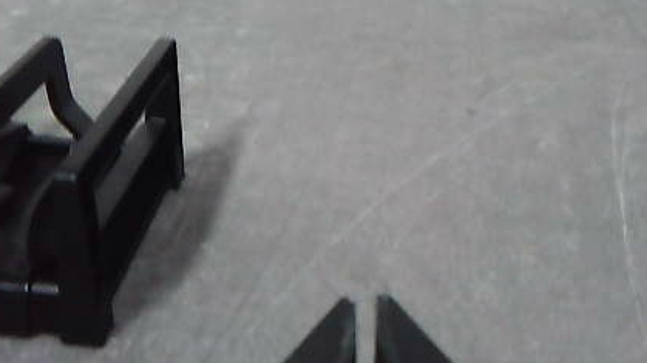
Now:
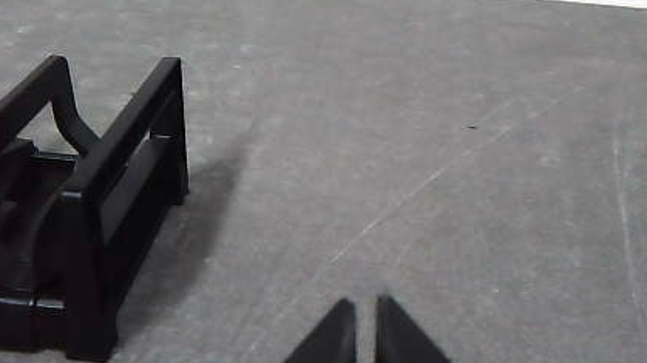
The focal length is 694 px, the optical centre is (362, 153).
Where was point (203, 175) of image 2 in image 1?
[199, 159]
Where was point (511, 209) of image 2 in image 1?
[510, 194]
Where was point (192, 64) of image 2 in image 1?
[188, 47]
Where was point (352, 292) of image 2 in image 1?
[351, 281]
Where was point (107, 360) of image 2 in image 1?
[103, 345]
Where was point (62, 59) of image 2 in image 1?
[56, 41]
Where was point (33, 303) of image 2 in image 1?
[28, 288]
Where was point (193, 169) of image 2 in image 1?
[190, 153]
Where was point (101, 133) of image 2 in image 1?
[95, 116]
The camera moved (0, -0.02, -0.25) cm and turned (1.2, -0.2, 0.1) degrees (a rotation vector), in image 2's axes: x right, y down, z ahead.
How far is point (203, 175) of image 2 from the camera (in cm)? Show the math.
In image 1: (199, 159)
Lens distortion: small
Corrected for the turn = (199, 159) rotated by (-1.2, 0.2, -0.1) degrees = (202, 174)
Shift in x = 202 − 203 = -1 px, too small to triangulate
Depth by eye ≈ 38.8 cm
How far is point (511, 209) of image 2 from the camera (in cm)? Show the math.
In image 1: (510, 194)
Lens distortion: small
Corrected for the turn = (510, 194) rotated by (-1.2, 0.2, -0.1) degrees = (513, 208)
Shift in x = 513 − 511 = 2 px, too small to triangulate
Depth by eye ≈ 38.5 cm
